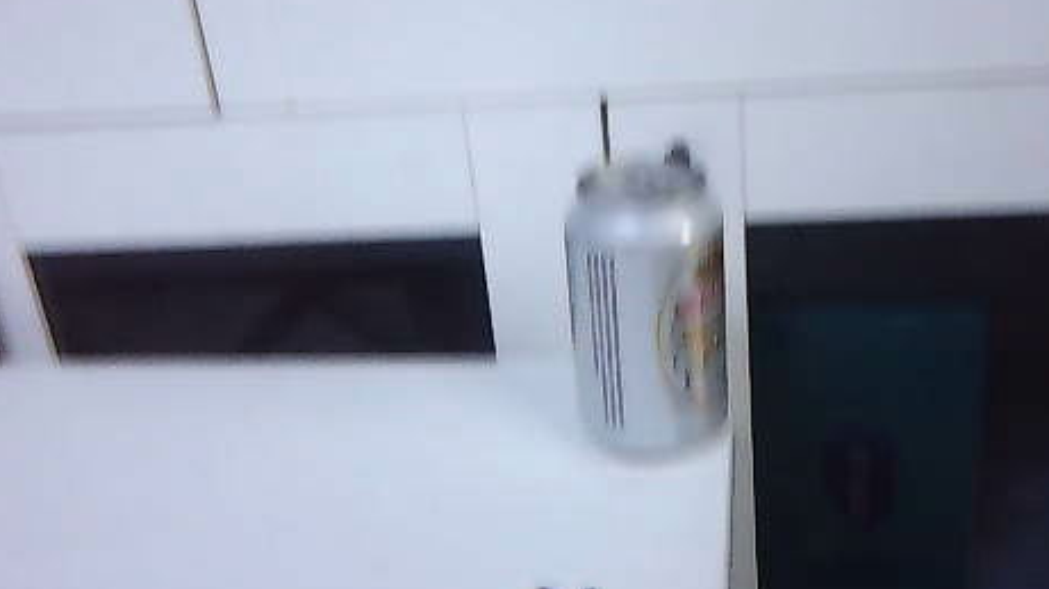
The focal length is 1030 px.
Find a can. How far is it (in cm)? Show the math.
Position in the image: (647, 221)
Endpoints: (642, 160), (647, 451)
Size in pixels = √((647 − 642)² + (451 − 160)²) = 291 px
Actual size ≈ 12.0 cm
Depth = focal length × actual size ÷ size in pixels = 1030 × 12.0 ÷ 291 = 42.5 cm
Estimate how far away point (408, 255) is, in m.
0.56
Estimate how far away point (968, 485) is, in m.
0.62
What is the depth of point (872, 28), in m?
0.50
